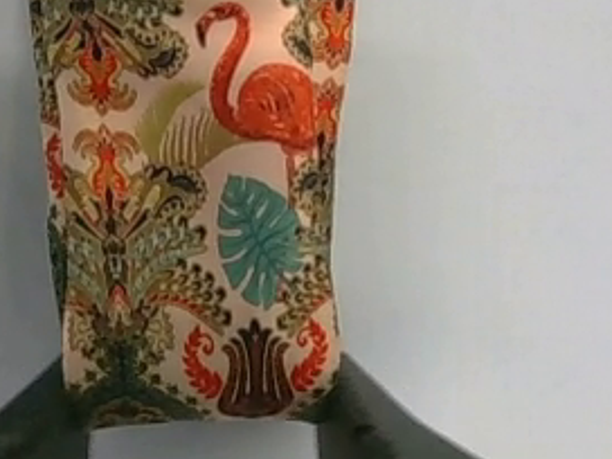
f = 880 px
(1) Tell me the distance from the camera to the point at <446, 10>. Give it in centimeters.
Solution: 13.5 cm
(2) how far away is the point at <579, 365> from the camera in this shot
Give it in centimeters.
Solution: 15.5 cm
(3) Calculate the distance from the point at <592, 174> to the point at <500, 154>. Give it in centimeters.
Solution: 1.5 cm
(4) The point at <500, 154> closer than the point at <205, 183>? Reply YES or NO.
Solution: NO
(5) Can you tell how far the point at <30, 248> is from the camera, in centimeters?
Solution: 13.6 cm
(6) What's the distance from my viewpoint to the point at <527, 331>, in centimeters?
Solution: 15.2 cm
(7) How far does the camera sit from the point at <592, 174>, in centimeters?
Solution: 14.5 cm
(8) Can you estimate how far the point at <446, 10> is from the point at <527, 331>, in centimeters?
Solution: 5.5 cm
